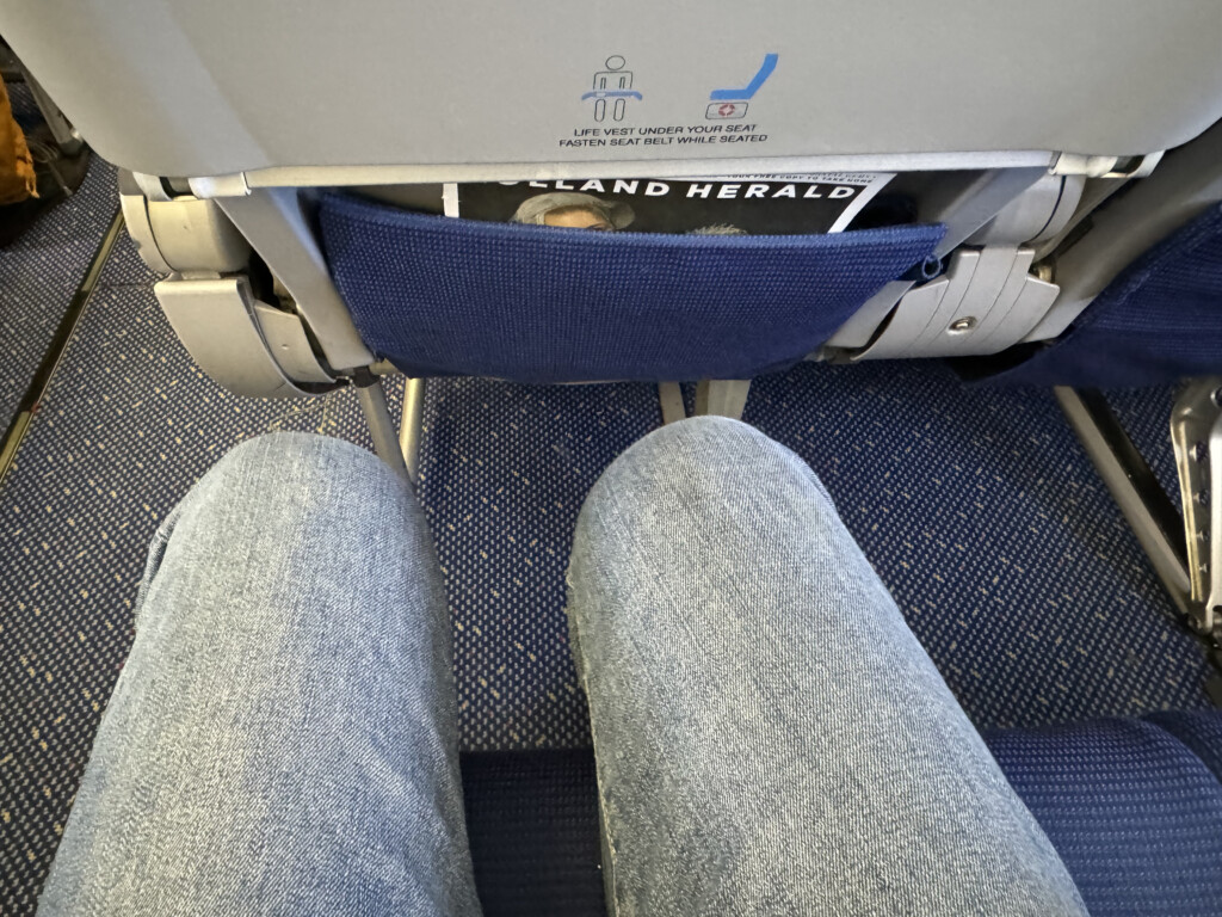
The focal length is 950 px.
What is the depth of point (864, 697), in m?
0.383
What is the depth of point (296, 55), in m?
0.316
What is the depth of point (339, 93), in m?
0.331
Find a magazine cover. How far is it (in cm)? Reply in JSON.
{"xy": [676, 202], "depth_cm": 44.6}
